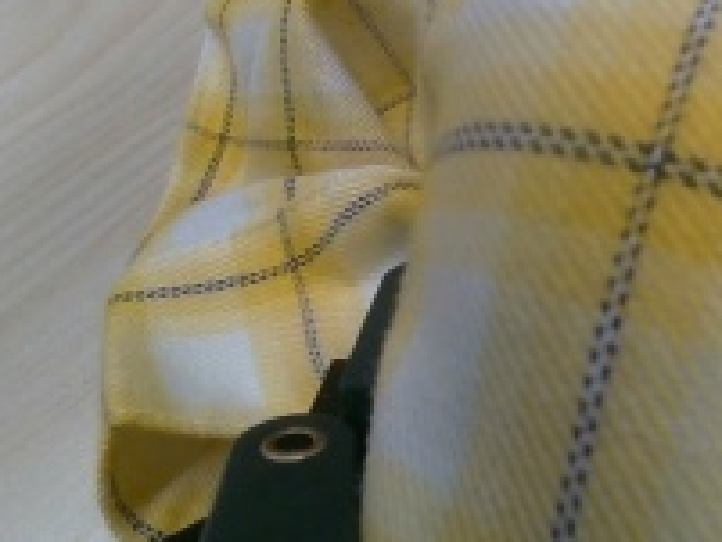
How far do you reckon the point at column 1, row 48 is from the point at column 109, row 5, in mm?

39 millimeters.

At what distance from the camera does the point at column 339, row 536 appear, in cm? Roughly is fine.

7 centimeters.

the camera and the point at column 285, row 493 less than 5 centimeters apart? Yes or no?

No.

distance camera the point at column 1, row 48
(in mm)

275 millimeters.

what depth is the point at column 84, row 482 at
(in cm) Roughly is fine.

21 centimeters.

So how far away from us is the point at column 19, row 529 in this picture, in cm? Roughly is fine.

20 centimeters.

